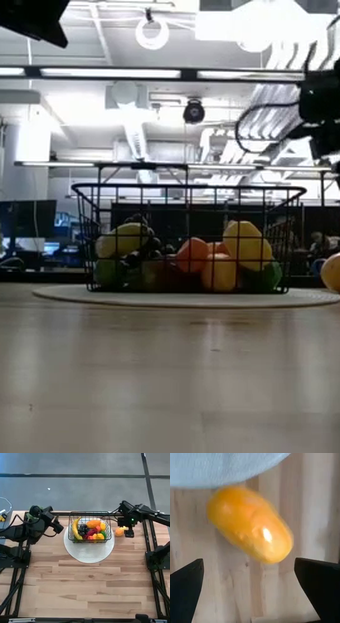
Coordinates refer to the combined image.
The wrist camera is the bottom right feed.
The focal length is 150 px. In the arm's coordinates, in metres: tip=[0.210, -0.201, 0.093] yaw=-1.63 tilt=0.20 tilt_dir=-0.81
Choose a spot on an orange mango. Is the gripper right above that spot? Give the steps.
Orange mango: at (249, 523)
Spot straight below the gripper: (238, 545)
Offset right in the picture ~ 0.011 m
Offset up in the picture ~ 0.024 m
Picture right, in the arm's axes = (cos(yaw), sin(yaw)) = (cos(-1.63), sin(-1.63)) = (-0.059, -0.998)
Picture up, in the arm's axes = (-sin(yaw), cos(yaw)) = (0.998, -0.059)
Move = offset right * picture right + offset up * picture up = 0.011 * (-0.059, -0.998) + 0.024 * (0.998, -0.059) = (0.023, -0.012) m
Goal = tip + move = (0.210, -0.201) + (0.023, -0.012) = (0.233, -0.213) m
Distance to move = sqrt(0.023**2 + (-0.012)**2) = 0.026 m
Lined up (within 0.02 m)? 0.026 >= 0.02, so no
